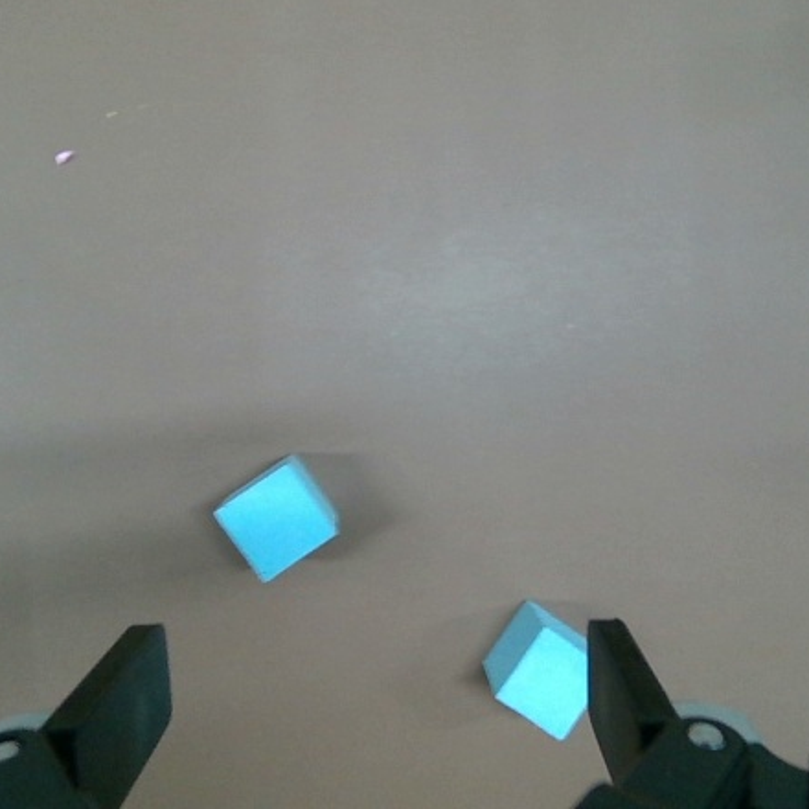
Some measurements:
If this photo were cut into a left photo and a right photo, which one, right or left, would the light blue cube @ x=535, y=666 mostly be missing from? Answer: left
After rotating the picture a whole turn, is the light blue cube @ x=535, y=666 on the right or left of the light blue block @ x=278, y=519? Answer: right
